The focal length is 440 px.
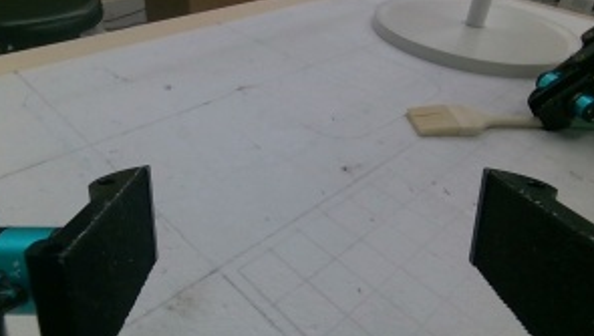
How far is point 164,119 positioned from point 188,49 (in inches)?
4.81

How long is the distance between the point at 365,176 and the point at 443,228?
54 mm

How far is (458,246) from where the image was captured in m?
0.222

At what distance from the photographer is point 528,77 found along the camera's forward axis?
1.316ft

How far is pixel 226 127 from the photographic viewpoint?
0.290 metres

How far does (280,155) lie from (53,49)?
24.3 centimetres

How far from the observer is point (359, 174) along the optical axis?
26.3 centimetres

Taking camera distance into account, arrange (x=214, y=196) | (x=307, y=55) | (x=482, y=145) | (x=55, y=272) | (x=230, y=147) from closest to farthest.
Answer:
(x=55, y=272) → (x=214, y=196) → (x=230, y=147) → (x=482, y=145) → (x=307, y=55)

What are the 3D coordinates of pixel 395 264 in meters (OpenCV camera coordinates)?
(0.046, 0.045, 0.208)

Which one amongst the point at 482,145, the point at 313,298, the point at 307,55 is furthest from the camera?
the point at 307,55

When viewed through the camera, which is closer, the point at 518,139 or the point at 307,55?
the point at 518,139

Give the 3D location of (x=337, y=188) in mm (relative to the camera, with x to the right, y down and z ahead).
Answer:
(22, 11, 250)

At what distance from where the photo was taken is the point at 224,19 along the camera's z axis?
45.8 cm

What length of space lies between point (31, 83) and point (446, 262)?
30.8cm

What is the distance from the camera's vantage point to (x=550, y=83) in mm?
322

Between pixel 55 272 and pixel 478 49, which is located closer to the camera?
pixel 55 272

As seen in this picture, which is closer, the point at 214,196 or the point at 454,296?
the point at 454,296

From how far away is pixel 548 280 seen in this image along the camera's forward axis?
82mm

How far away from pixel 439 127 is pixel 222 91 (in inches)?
6.28

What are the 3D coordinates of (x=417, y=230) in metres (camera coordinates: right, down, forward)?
(0.062, 0.032, 0.229)

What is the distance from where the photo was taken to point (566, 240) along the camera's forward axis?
3.01 inches

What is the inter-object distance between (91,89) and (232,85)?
10.5 cm

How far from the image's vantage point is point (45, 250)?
0.063 metres
